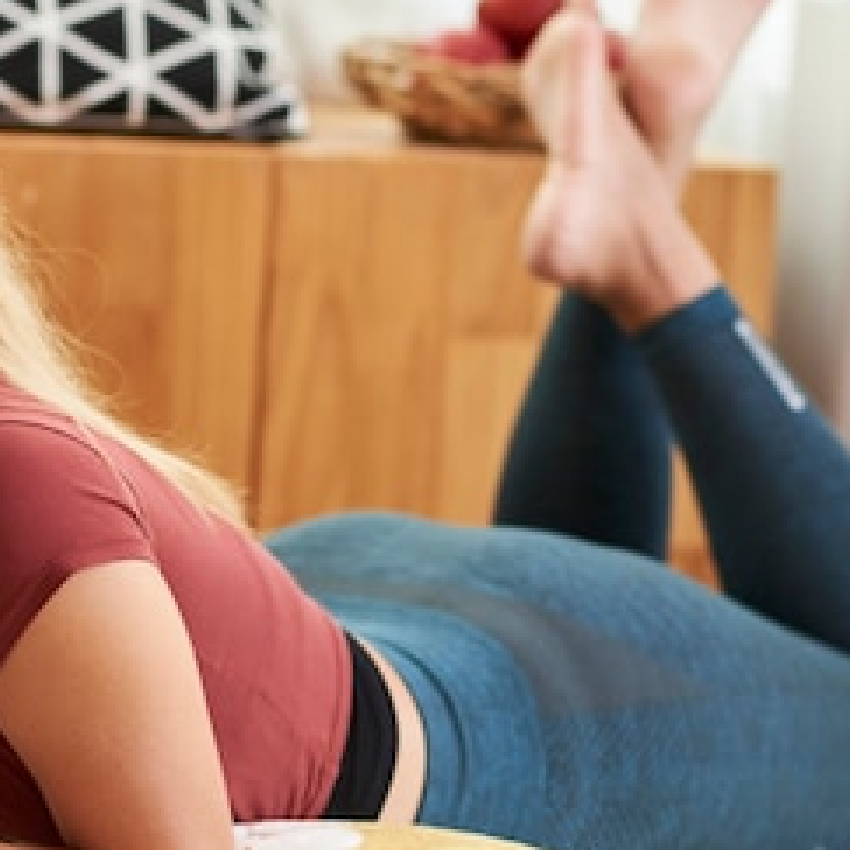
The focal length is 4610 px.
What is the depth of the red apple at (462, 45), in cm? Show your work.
Opposite edges: (429, 50), (505, 43)
True size ≈ 6.0 cm
Size in the image = √((505 − 429)² + (50 − 43)²) = 76 px
Depth = focal length × true size / size in the image = 4610 × 6.0 / 76 = 363.9 cm
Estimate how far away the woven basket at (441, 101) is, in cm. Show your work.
Opposite edges: (343, 54), (541, 145)
True size ≈ 17.1 cm
Size in the image = √((541 − 343)² + (145 − 54)²) = 218 px
Depth = focal length × true size / size in the image = 4610 × 17.1 / 218 = 361.6 cm
